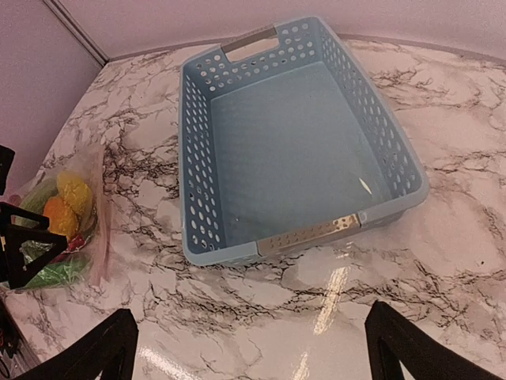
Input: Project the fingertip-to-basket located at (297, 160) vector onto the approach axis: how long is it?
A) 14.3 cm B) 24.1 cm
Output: B)
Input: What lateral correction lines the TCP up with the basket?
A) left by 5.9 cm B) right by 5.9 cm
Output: B)
